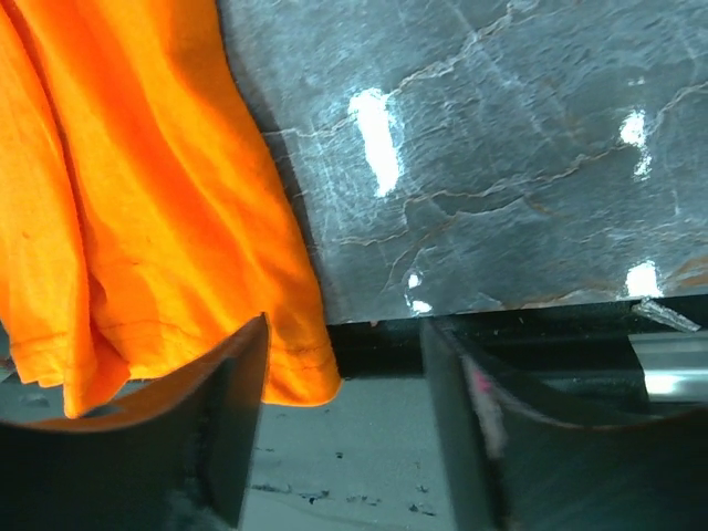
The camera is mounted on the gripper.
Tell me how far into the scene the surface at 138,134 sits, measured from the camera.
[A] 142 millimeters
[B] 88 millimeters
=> A
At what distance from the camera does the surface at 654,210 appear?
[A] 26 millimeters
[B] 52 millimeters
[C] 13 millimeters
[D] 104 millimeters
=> D
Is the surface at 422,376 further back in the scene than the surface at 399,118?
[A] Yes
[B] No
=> A
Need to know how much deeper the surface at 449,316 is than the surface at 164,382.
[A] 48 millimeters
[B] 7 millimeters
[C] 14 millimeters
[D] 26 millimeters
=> A
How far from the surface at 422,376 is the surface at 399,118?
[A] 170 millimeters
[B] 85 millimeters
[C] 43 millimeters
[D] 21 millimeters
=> B
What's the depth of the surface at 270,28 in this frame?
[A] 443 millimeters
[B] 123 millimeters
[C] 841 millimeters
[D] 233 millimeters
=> B
